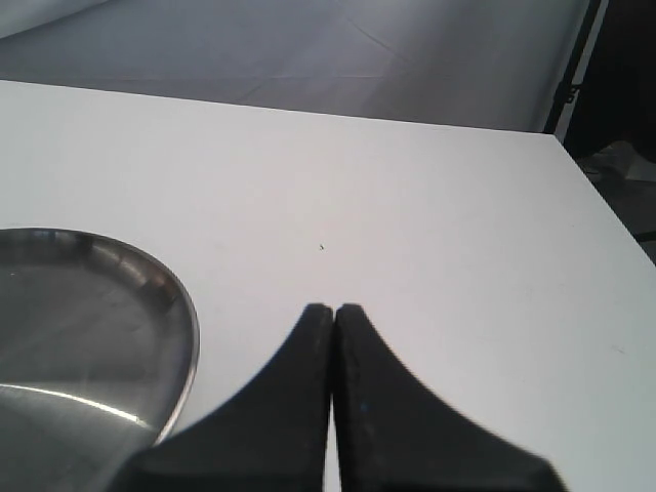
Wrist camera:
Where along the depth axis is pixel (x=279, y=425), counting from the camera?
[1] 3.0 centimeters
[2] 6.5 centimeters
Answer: 2
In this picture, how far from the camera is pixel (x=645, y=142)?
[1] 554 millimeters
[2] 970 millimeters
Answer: 2
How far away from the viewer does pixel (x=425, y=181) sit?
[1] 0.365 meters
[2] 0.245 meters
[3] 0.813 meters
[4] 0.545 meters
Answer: 4
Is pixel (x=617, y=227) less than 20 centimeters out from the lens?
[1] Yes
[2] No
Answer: 2
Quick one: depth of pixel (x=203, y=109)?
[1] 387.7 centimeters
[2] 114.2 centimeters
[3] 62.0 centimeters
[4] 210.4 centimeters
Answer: 3
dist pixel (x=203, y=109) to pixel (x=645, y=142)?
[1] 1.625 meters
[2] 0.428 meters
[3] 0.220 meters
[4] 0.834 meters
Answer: 4
